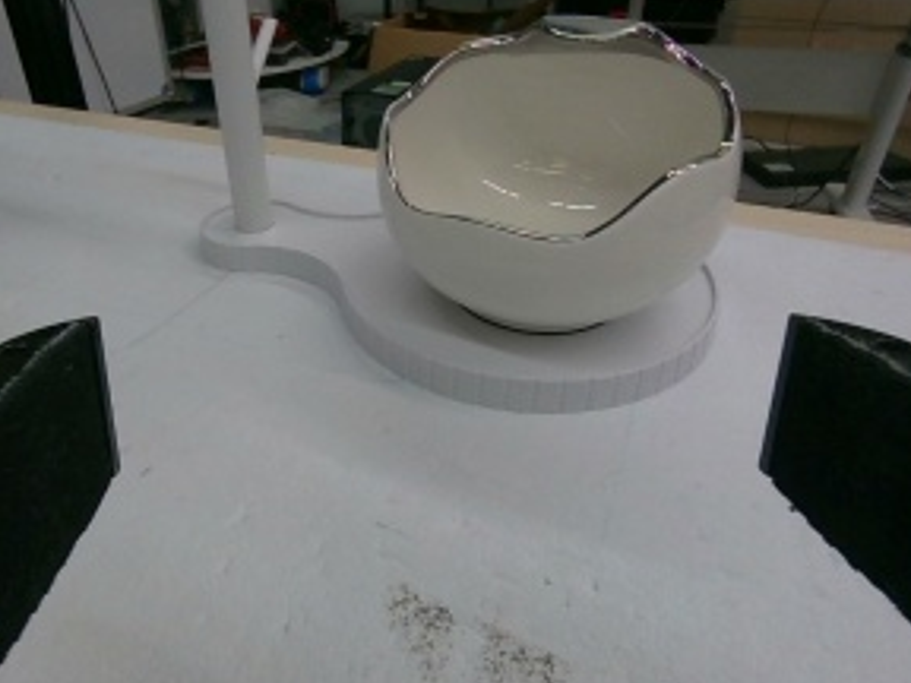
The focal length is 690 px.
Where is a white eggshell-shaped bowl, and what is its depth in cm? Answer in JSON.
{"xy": [561, 140], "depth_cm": 30.9}
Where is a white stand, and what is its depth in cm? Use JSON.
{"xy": [589, 371], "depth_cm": 25.6}
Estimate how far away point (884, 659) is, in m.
0.175
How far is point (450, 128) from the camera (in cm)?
30.7
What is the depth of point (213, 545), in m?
0.213
